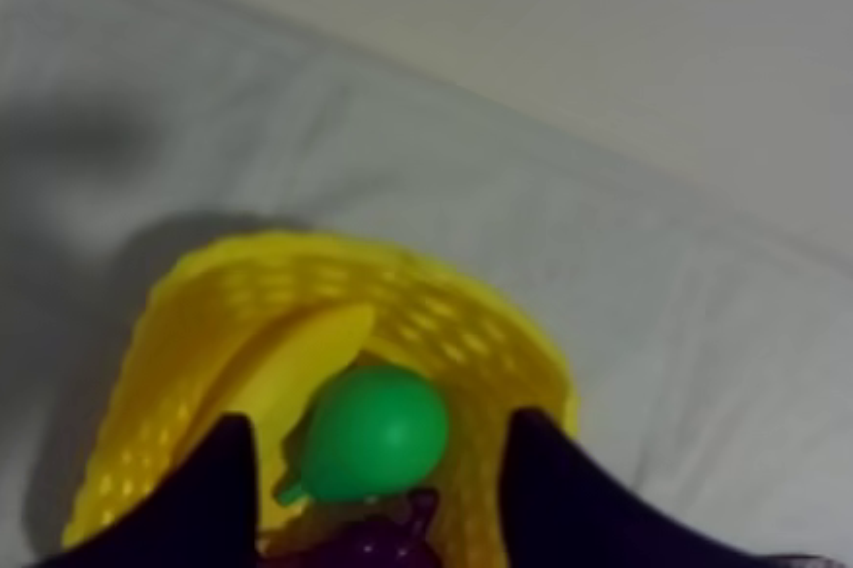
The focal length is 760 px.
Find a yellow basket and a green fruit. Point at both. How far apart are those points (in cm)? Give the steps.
Yellow basket: at (451, 333), depth ≈ 35.5 cm
Green fruit: at (379, 419), depth ≈ 34.5 cm
Offset across the image ≈ 5.2 cm
Depth offset = 35.5 − 34.5 = 1.0 cm
Total distance = √(offset across the image² + depth offset²) = √(5.2² + 1.0²) = 5.3 cm
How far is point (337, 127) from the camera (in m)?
0.465
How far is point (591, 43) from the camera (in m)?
0.410
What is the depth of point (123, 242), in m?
0.422
